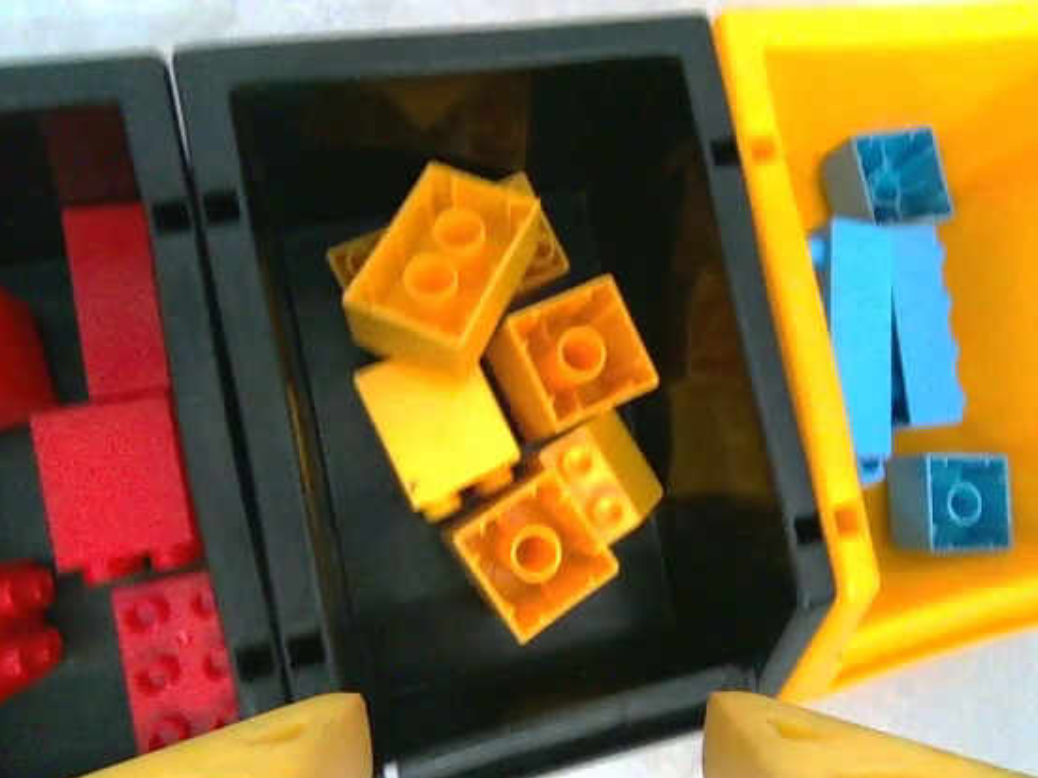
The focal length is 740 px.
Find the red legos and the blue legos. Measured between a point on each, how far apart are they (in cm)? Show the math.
Red legos: pixel (108, 481), depth ≈ 18.2 cm
Blue legos: pixel (882, 315), depth ≈ 20.1 cm
Offset across the image ≈ 20.6 cm
Depth offset = 20.1 − 18.2 = 1.9 cm
Total distance = √(offset across the image² + depth offset²) = √(20.6² + 1.9²) = 20.7 cm
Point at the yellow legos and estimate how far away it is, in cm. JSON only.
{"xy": [447, 264], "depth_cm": 18.3}
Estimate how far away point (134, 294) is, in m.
0.187
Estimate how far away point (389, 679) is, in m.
0.222
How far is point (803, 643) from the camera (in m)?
0.183
